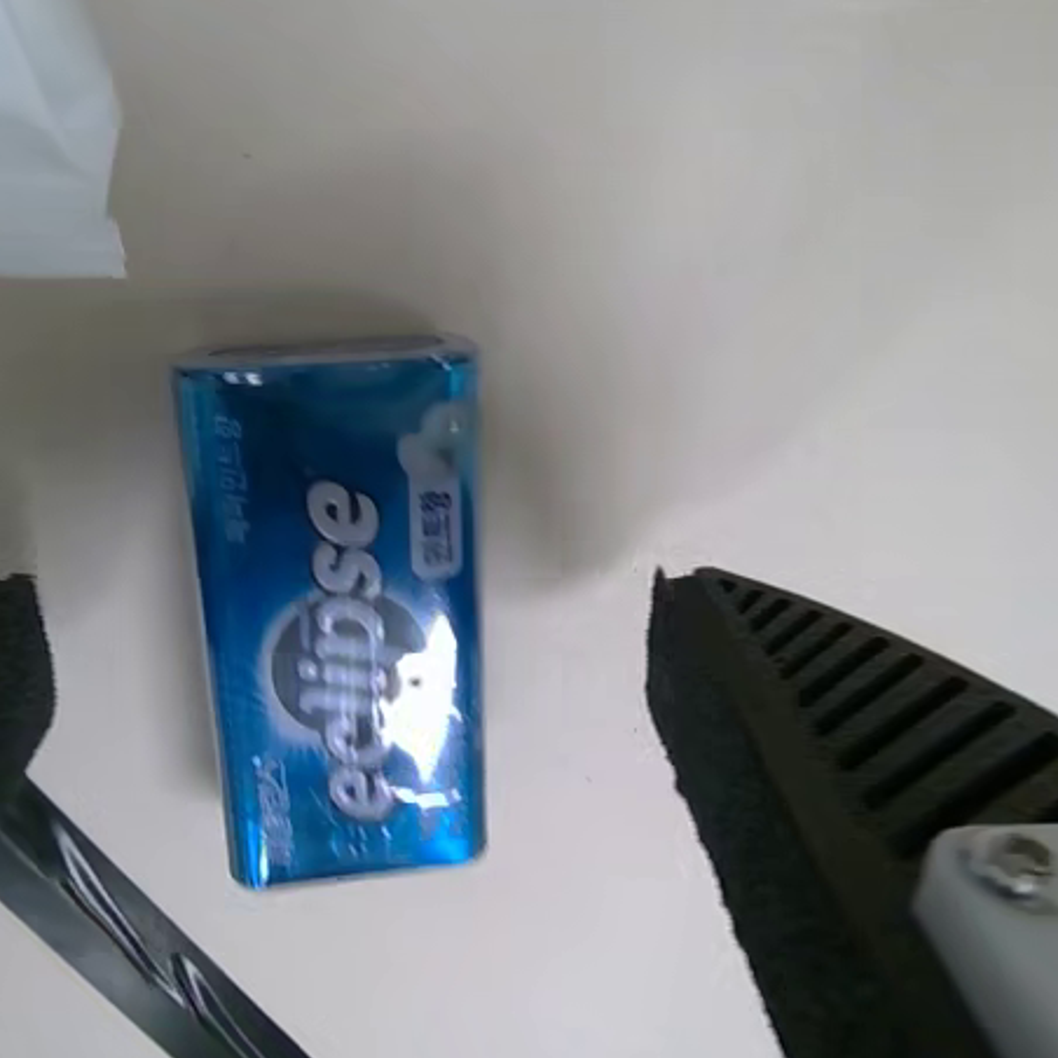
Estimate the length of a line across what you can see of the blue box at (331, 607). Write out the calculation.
Actual size ~ 3.6 cm
Opposite edges: (204, 622), (476, 590)
Apparent size = sqrt((476 - 204)**2 + (622 - 590)**2) = 274 px
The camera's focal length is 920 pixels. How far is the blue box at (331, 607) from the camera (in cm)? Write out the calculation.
Distance = focal length * actual size / apparent size = 920 * 3.6 / 274 = 12.1 cm
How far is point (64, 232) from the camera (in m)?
0.102
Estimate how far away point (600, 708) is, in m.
0.159
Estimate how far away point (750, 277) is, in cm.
14.0
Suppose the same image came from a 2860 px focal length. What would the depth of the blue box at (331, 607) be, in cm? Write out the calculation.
Distance = focal length * actual size / apparent size = 2860 * 3.6 / 274 = 37.6 cm
